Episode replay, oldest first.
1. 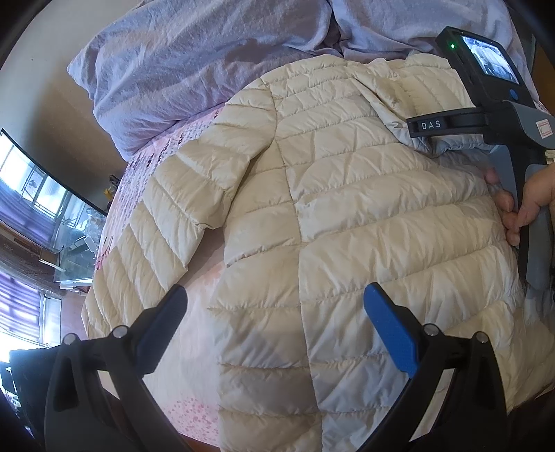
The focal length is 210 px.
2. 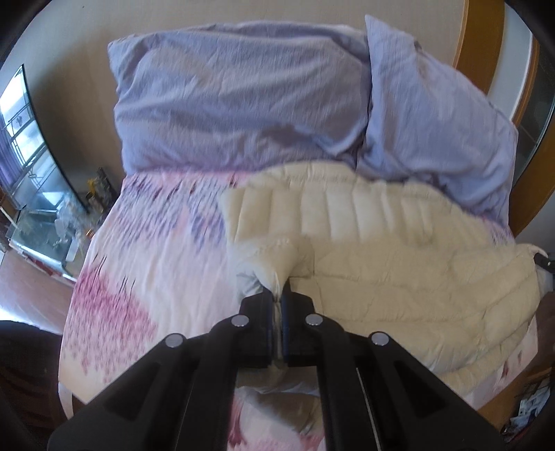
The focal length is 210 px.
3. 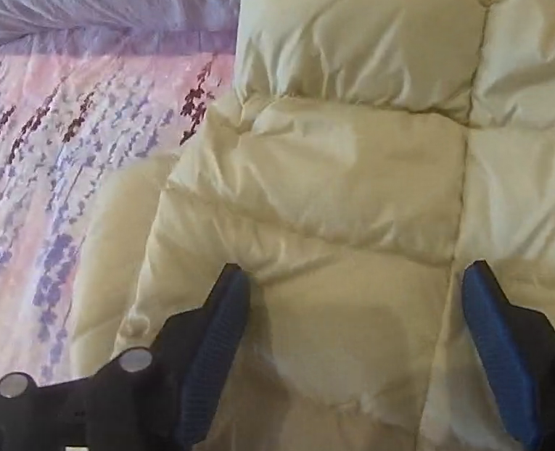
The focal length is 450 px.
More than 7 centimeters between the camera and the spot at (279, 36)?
yes

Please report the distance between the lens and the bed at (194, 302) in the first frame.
I'd say 20.0 centimeters.

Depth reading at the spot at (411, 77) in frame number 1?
The spot at (411, 77) in frame number 1 sits about 21.9 centimeters away.

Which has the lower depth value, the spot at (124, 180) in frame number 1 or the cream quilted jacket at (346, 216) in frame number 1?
It looks like the cream quilted jacket at (346, 216) in frame number 1 is nearer.

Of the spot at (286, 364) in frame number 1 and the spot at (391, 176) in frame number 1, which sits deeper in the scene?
The more distant is the spot at (391, 176) in frame number 1.

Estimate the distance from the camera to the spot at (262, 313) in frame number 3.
About 12.2 centimeters.

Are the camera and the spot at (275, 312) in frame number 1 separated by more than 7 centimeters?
yes

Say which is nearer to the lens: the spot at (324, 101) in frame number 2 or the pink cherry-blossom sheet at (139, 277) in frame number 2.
The pink cherry-blossom sheet at (139, 277) in frame number 2 is closest.

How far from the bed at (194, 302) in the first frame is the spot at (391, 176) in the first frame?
Straight line: 22.2 centimeters.

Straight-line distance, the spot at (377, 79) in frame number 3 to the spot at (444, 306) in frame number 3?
approx 7.1 centimeters

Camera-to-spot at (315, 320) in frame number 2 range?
The spot at (315, 320) in frame number 2 sits about 7.7 centimeters away.

